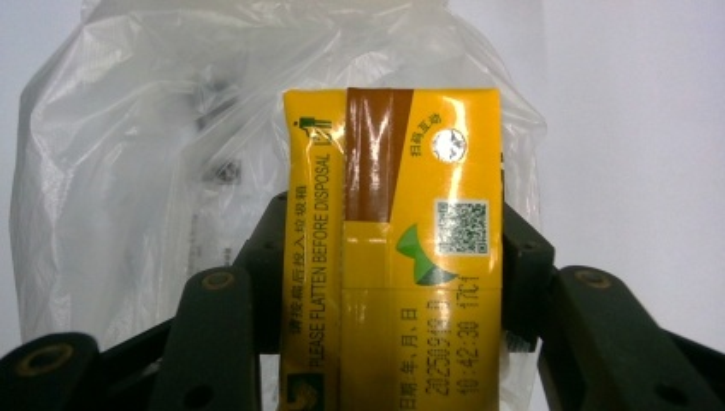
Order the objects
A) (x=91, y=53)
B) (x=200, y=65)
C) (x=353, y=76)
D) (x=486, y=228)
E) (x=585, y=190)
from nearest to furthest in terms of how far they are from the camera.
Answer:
(x=486, y=228) < (x=91, y=53) < (x=200, y=65) < (x=353, y=76) < (x=585, y=190)

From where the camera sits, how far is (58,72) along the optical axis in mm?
147

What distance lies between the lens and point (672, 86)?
0.26 metres

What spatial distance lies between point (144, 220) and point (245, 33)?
112 mm

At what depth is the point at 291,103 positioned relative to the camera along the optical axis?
7.4 centimetres

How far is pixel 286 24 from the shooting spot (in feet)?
0.56

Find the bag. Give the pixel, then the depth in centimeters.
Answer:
(129, 172), 17.0 centimeters

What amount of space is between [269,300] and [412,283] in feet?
0.10

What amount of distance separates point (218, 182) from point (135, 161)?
0.05 metres

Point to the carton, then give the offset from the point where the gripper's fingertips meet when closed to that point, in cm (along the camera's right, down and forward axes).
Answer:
(394, 257), offset (-0.3, 0.3, -4.2)

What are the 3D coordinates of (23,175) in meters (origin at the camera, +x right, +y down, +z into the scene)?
(-0.137, -0.012, 0.149)

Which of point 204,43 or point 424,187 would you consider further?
point 204,43

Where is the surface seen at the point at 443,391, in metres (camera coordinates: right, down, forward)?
(0.015, 0.035, 0.070)

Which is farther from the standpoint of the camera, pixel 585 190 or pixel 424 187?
pixel 585 190

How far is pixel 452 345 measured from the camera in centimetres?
7.0

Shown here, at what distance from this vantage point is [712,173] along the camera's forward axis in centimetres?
25.8

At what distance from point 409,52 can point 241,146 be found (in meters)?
0.11

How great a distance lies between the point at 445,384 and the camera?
7.0 centimetres

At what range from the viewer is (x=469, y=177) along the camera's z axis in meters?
0.07
